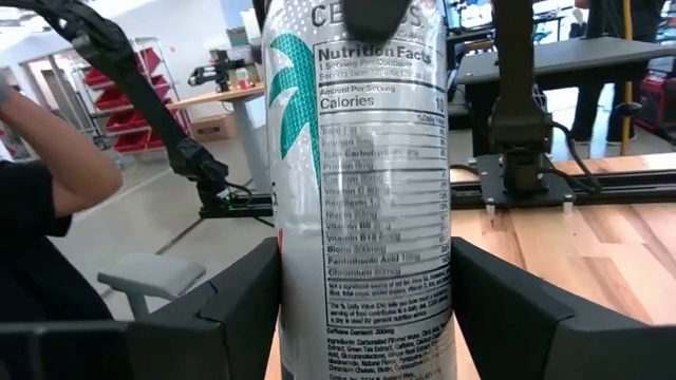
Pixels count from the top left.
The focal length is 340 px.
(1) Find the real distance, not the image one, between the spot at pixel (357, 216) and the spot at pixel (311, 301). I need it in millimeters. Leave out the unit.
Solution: 24
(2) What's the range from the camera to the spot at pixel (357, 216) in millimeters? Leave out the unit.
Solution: 82
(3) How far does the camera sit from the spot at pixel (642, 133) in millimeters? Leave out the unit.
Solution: 2701
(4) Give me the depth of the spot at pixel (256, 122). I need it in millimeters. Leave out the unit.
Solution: 2445
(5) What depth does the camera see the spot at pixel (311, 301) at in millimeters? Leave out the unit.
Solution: 85
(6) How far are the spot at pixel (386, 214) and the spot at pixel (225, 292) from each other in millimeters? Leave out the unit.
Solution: 40
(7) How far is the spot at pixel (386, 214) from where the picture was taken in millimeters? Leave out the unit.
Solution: 82
